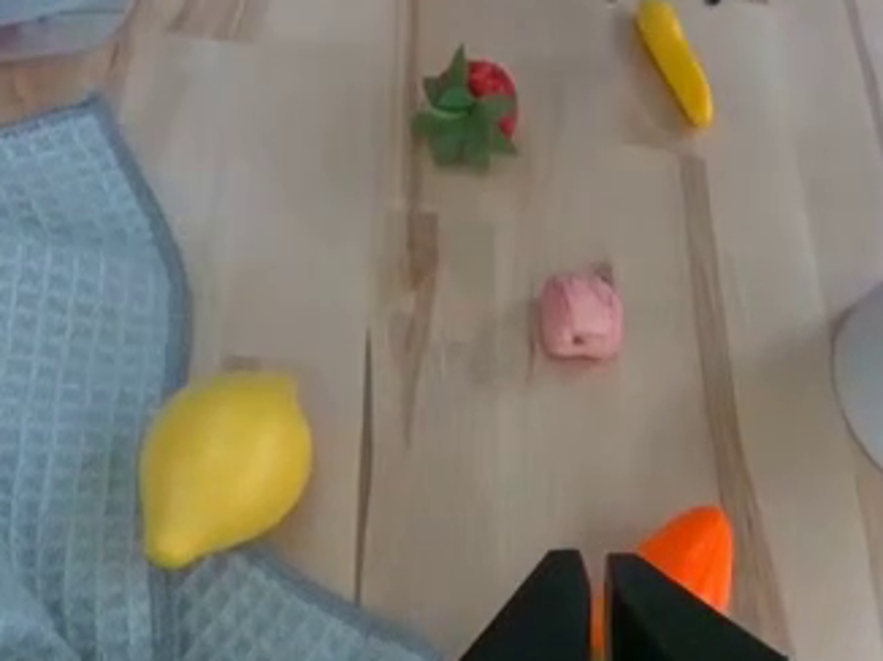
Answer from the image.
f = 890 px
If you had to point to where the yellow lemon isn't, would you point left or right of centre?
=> right
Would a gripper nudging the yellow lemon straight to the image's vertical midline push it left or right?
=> right
